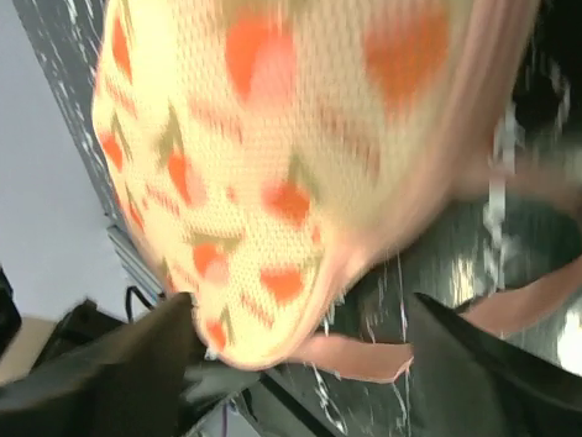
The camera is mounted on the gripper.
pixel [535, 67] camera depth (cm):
11.8
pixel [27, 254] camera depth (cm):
71.6
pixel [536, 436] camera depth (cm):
6.2
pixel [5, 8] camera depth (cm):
59.8
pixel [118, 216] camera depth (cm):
65.2
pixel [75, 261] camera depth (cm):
76.0
